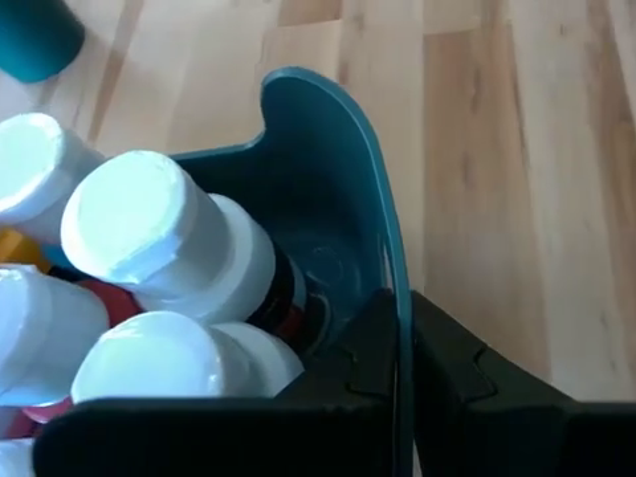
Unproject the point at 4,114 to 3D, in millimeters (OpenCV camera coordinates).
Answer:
(-153, -61, 226)

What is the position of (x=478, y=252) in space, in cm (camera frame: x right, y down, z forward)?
(5.5, 0.5, 14.3)

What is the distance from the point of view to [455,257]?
144mm

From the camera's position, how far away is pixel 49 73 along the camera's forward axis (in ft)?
0.751

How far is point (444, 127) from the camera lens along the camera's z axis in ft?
0.531

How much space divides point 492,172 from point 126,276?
12.3 cm

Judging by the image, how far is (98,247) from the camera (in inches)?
3.37

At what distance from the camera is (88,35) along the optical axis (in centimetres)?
23.2

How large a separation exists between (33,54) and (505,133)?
0.226 metres

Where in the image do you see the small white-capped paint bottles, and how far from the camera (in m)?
(155, 239), 0.083 m

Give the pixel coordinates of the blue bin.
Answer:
(361, 172)

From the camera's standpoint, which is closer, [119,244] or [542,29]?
[119,244]

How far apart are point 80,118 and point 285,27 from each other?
0.346 ft

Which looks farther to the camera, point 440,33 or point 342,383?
point 440,33

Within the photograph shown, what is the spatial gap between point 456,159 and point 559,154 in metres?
0.037

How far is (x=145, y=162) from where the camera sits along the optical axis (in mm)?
91

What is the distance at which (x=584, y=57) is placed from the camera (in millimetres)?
156

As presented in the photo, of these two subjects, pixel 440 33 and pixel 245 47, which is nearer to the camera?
pixel 440 33

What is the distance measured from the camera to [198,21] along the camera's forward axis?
0.215 metres
